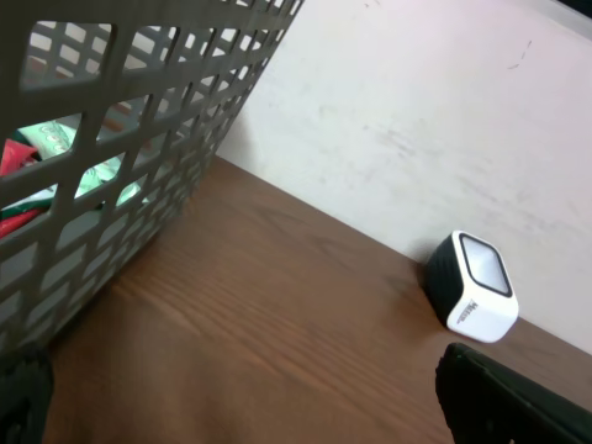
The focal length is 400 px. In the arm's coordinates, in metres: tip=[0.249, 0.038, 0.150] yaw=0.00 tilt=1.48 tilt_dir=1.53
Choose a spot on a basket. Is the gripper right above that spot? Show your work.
Basket: at (158, 79)
Going straight down, the gripper lands: below the picture
Error right in the picture ~ -0.046 m
Error up in the picture ~ 0.077 m
Picture right, in the arm's axes = (cos(yaw), sin(yaw)) = (cos(0.00), sin(0.00)) = (1.000, 0.000)
Picture up, in the arm's axes = (-sin(yaw), cos(yaw)) = (0.000, 1.000)
Move = error right * picture right + error up * picture up = -0.046 * (1.000, 0.000) + 0.077 * (0.000, 1.000) = (-0.046, 0.077) m
Target = tip + move = (0.249, 0.038) + (-0.046, 0.077) = (0.203, 0.115) m
Distance to move = sqrt((-0.046)**2 + 0.077**2) = 0.090 m
Lined up (within 0.02 m)? 0.090 >= 0.02, so no
